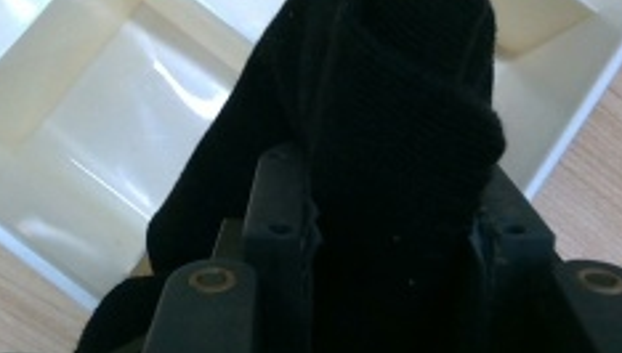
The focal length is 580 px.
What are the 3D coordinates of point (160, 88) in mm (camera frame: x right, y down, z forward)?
(-49, -29, 190)

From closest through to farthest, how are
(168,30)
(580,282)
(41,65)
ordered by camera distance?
(580,282) < (41,65) < (168,30)

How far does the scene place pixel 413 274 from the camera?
0.081 metres

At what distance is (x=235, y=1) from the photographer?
0.194m

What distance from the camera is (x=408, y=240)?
0.079 m

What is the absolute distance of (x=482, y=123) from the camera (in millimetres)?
73

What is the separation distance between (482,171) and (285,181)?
29 mm

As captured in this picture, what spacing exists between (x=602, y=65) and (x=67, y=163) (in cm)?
15.6

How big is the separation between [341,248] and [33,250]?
65 mm

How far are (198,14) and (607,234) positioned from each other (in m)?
0.154

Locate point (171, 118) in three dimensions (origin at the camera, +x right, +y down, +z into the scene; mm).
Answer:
(-46, -19, 190)

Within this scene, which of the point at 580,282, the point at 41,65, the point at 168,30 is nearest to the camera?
the point at 580,282

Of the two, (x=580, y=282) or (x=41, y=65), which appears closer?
(x=580, y=282)

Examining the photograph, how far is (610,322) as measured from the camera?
6.1 cm

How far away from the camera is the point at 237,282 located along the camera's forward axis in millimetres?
71

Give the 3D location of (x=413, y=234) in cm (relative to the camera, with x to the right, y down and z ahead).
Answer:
(1.4, 0.8, 7.9)

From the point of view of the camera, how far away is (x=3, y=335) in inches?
7.16

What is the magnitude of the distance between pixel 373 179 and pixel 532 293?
0.025 m

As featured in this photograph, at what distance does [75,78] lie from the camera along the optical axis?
0.186m

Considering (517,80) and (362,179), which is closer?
(362,179)

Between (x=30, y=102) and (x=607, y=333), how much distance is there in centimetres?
16.3

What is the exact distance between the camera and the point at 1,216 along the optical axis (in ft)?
0.389

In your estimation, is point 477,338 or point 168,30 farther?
point 168,30
